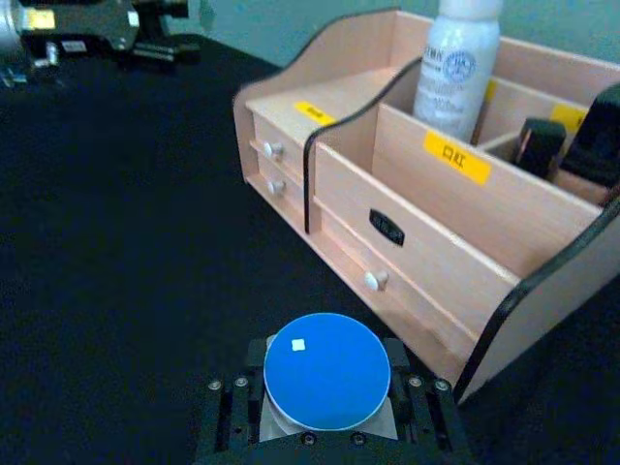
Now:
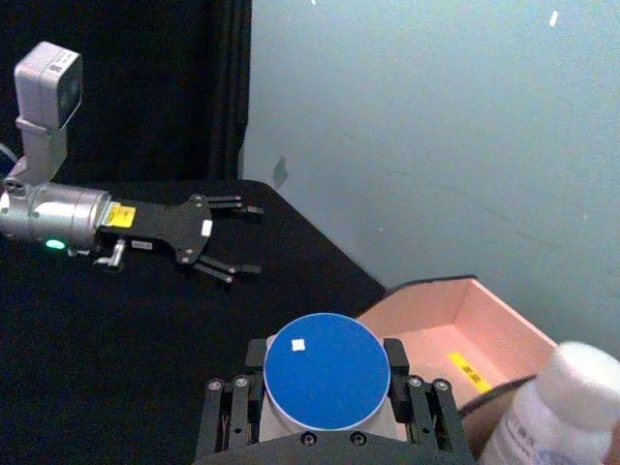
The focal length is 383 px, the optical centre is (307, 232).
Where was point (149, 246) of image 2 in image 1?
[81, 46]
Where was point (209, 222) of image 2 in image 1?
[134, 13]
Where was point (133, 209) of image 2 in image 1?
[50, 11]
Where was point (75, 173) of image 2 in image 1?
out of view
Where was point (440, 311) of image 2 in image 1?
[374, 51]
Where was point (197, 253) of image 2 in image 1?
[131, 41]
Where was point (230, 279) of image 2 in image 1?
[171, 58]
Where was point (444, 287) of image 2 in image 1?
[371, 21]
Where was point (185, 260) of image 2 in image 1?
[121, 47]
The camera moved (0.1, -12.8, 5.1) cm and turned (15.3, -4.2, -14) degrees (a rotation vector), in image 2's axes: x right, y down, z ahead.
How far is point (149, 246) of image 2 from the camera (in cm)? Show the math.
Match in image 1: (81, 46)
Lens distortion: small
Corrected for the turn = (81, 46) rotated by (-15.3, 4.2, 14) degrees = (170, 125)
Parallax in y = 125 - 246 = -121 px
Pixels from centre = 125 - 232 = -107 px
Depth = (focal length · move down - pixels from centre · move ahead) / parallax = (383 · (-12.8) - (-107) · 5.1) / (-121) = (-4902.4 - (-545.7)) / (-121) = -4356.7 / (-121) = 36.0 cm
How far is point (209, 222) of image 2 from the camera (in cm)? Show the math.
Match in image 1: (134, 13)
Lens distortion: small
Corrected for the turn = (134, 13) rotated by (-15.3, 4.2, 14) degrees = (222, 110)
Parallax in y = 110 - 222 = -112 px
Pixels from centre = 110 - 232 = -122 px
Depth = (focal length · move down - pixels from centre · move ahead) / parallax = (383 · (-12.8) - (-122) · 5.1) / (-112) = (-4902.4 - (-622.2)) / (-112) = -4280.2 / (-112) = 38.2 cm
